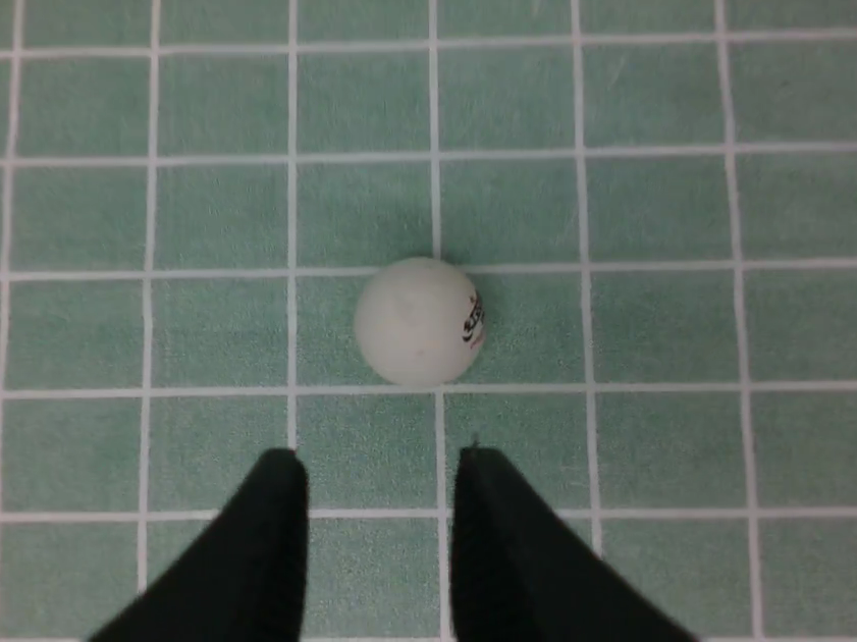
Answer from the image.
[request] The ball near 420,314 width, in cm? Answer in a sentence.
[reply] The physical width of the ball near 420,314 comes out to 4.0 cm.
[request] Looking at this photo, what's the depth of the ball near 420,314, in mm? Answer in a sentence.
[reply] The depth of the ball near 420,314 is 274 mm.
